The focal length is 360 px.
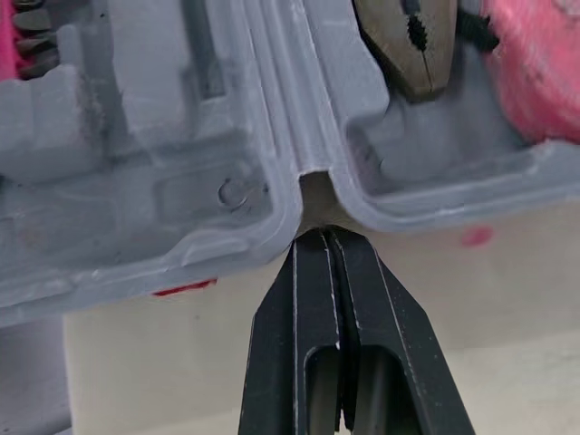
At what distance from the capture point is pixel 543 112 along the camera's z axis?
0.291 feet

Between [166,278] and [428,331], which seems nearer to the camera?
[428,331]

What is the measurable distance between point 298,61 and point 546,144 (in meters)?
0.067

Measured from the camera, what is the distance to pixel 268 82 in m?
0.090

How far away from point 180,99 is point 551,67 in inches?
3.72

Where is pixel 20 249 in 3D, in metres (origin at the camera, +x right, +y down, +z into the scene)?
(-0.075, 0.009, 0.097)

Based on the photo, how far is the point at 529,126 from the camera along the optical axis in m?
0.093

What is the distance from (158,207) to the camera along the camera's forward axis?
0.098 metres

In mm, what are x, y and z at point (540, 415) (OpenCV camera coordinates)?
(67, 53, 94)

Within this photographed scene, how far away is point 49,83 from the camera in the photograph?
94 millimetres

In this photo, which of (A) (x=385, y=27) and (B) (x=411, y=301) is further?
(A) (x=385, y=27)

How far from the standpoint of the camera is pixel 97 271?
82 mm

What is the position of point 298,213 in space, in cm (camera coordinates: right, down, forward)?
(0.2, -0.1, 8.3)

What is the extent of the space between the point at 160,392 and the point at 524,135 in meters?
0.123

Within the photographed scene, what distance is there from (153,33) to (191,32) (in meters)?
0.010

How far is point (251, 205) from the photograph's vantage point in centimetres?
10.0

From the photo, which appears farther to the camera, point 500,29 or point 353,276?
point 500,29

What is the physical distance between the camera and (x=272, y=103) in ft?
0.292

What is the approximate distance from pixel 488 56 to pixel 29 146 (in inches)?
5.08

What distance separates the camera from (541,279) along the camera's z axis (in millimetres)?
99

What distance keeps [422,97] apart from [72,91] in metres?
0.093
